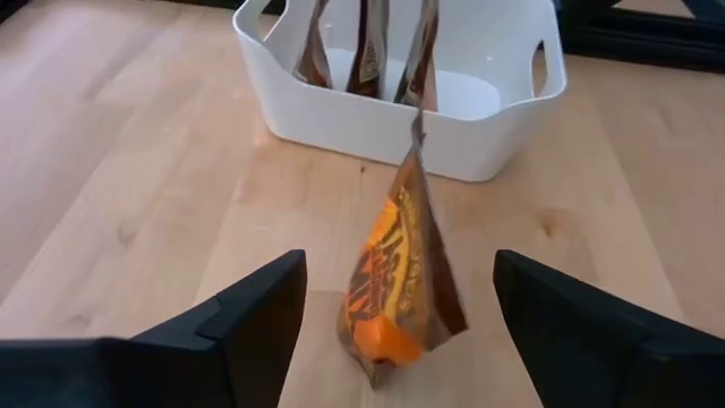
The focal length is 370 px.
If you want to line up with the white tray at (484, 94), is it a left or a right move?
Answer: Right
How far away along the pointing direction is the packet at (366, 83) from the gripper fingertips? A rough figure will do.
Answer: About 156 millimetres
Do I correct left or right to get aligned with the packet at (366, 83)?
Answer: Left
how far is the white tray at (484, 94) off the gripper line vertically in the hand cam
A rough figure will do.
Answer: Up by 39 millimetres
How far must the jaws travel forward to reach the level of the white tray at (484, 94)? A rough figure will do.
Answer: About 236 millimetres
